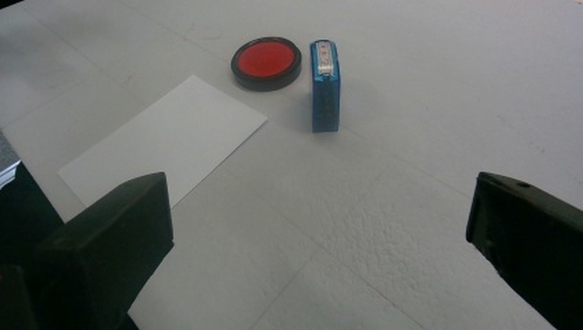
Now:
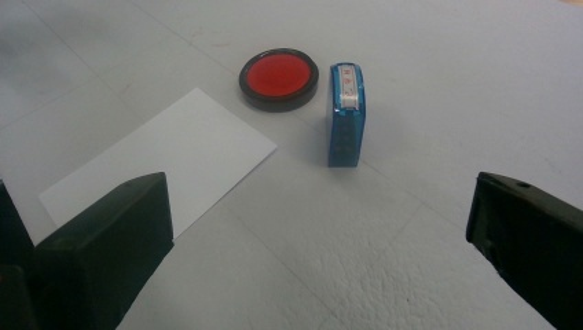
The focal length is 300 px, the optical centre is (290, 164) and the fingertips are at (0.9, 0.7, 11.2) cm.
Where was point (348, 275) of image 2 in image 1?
[333, 217]
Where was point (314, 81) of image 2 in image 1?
[297, 63]
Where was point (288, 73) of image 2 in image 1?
[274, 57]
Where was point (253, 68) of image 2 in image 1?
[243, 54]
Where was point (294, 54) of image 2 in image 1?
[280, 41]
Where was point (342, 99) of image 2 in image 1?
[320, 69]
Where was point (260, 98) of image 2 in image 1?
[250, 78]
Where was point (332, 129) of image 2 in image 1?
[313, 96]
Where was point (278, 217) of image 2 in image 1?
[271, 175]
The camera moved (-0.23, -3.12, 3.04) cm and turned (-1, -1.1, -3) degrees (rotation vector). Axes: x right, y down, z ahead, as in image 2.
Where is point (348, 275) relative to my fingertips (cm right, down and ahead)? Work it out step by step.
In image 1: (333, 217)
Lens distortion: small
Without the rotation = (333, 217) rotated by (1, 1.1, 3) degrees = (336, 214)
Disparity in y = 214 − 275 = -61 px
Pixels from centre = 214 − 164 = 50 px
Depth = (focal length × move down − pixels from centre × move ahead) / disparity = (300 × (-3.12) − 50 × 3.04) / (-61) = (-936 − 152) / (-61) = -1088 / (-61) = 17.8 cm
Right of the camera = (x − centre x) × depth / focal length = (348 − 290) × 17.8 / 300 = 3.4 cm
Down from the camera = (y − centre y) × depth / focal length = (275 − 164) × 17.8 / 300 = 6.6 cm
Offset = (right, down, depth) − fingertips = (3.4, 6.6, 17.8) − (0.9, 0.7, 11.2) = (2.5, 5.9, 6.6) cm
If I closed now, would that point be between the fingertips? no
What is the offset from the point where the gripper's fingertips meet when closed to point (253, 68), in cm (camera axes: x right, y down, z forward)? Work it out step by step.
In image 1: (243, 54)
Lens distortion: small
Without the rotation = (243, 54) rotated by (1, 1.1, 3) degrees = (255, 46)
Disparity in y = 46 − 68 = -22 px
Pixels from centre = 46 − 164 = -118 px
Depth = (focal length × move down − pixels from centre × move ahead) / disparity = (300 × (-3.12) − (-118) × 3.04) / (-22) = (-936 − (-358.72)) / (-22) = -577.28 / (-22) = 26.2 cm
Right of the camera = (x − centre x) × depth / focal length = (253 − 290) × 26.2 / 300 = -3.2 cm
Down from the camera = (y − centre y) × depth / focal length = (68 − 164) × 26.2 / 300 = -8.4 cm
Offset = (right, down, depth) − fingertips = (-3.2, -8.4, 26.2) − (0.9, 0.7, 11.2) = (-4.1, -9.1, 15.0) cm
If I closed now, would that point be between the fingertips? no
